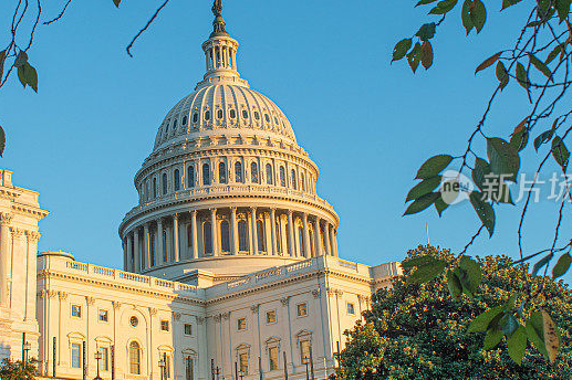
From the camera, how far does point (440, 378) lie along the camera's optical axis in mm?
41024

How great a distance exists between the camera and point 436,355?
1658 inches

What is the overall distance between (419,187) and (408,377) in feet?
122

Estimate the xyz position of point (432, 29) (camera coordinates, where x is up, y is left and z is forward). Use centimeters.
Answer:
(125, -113, 736)

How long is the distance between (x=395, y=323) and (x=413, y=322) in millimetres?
983

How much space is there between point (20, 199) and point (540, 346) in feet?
217

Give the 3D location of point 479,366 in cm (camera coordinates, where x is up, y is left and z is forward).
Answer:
(-757, -830, 4088)

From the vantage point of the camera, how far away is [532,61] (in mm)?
7016

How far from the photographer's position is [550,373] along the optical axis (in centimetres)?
3918

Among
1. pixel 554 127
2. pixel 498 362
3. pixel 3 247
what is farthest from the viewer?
pixel 3 247

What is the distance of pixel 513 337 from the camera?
5608mm

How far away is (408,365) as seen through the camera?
4187 cm

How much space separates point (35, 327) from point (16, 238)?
660cm

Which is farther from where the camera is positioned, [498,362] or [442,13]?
[498,362]

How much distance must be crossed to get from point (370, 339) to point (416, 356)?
9.40 feet

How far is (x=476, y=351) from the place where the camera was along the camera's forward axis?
1598 inches

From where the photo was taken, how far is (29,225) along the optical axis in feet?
224

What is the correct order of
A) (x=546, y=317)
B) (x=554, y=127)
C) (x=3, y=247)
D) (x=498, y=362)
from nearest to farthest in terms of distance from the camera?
(x=546, y=317)
(x=554, y=127)
(x=498, y=362)
(x=3, y=247)

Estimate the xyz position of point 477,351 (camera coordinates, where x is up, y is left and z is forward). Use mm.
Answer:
(-6913, -8151, 40619)

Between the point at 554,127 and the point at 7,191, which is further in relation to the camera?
the point at 7,191

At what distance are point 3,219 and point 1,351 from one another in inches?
371

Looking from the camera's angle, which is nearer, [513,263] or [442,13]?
[513,263]

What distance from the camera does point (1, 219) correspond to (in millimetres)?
65296
